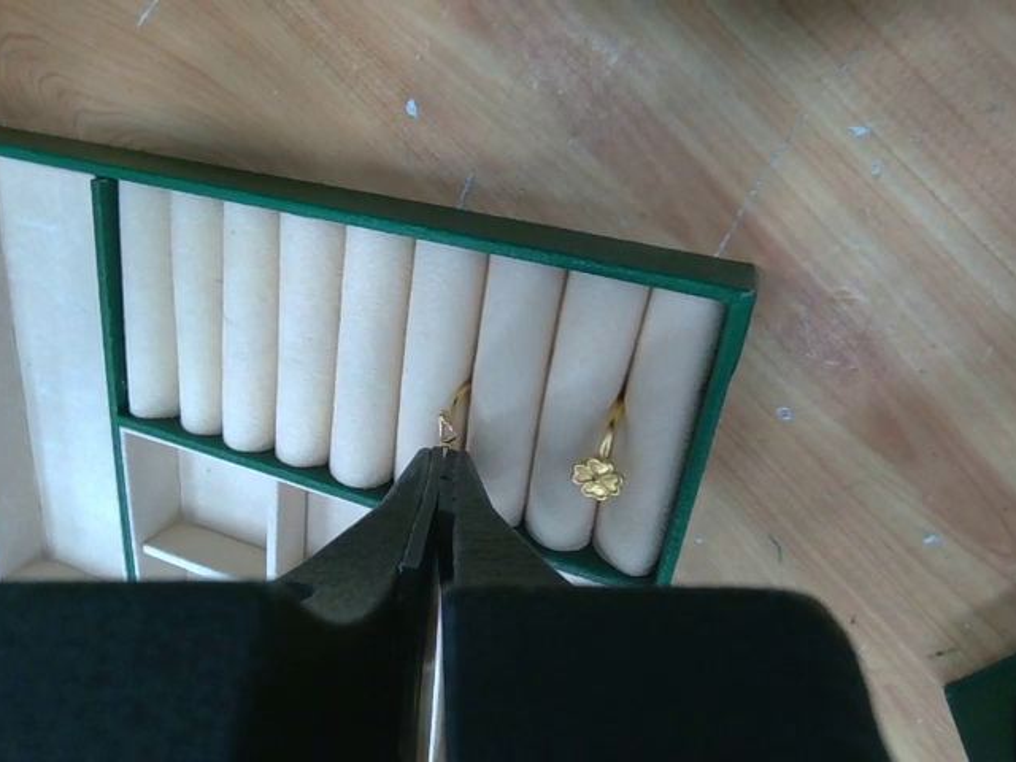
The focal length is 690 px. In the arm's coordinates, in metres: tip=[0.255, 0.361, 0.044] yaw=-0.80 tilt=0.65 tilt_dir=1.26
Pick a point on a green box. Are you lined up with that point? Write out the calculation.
Green box: pixel (704, 277)
Spot straight below the gripper: (481, 427)
Offset right in the image ~ 0.050 m
Offset up in the image ~ 0.044 m
Image right, in the arm's axes = (cos(yaw), sin(yaw)) = (cos(-0.80), sin(-0.80)) = (0.697, -0.717)
Image up, in the arm's axes = (-sin(yaw), cos(yaw)) = (0.717, 0.697)
Move = offset right * image right + offset up * image up = 0.050 * (0.697, -0.717) + 0.044 * (0.717, 0.697) = (0.066, -0.005) m
Target = tip + move = (0.255, 0.361) + (0.066, -0.005) = (0.321, 0.356) m
Length of the move = sqrt(0.066**2 + (-0.005)**2) = 0.066 m
Lined up (within 0.02 m)? 0.066 >= 0.02, so no
